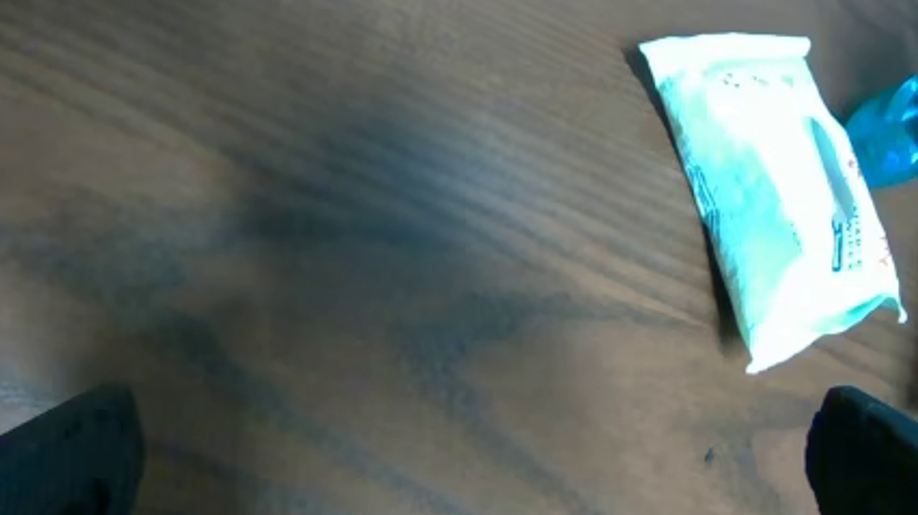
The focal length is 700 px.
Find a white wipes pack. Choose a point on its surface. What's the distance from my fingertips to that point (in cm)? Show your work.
Where the fingertips would meet: at (462, 425), depth ≈ 9.5 cm
White wipes pack: at (783, 201), depth ≈ 23.3 cm
Ahead = object depth − fingertip depth = 23.3 − 9.5 = 13.8 cm
Right of the fingertips ≈ 10.6 cm
Down from the fingertips ≈ -2.6 cm
Distance = √(ahead² + right² + down²) = √(13.8² + 10.6² + (-2.6)²) = 17.6 cm
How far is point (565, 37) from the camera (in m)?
0.266
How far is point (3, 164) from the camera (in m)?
0.177
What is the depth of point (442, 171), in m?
0.227
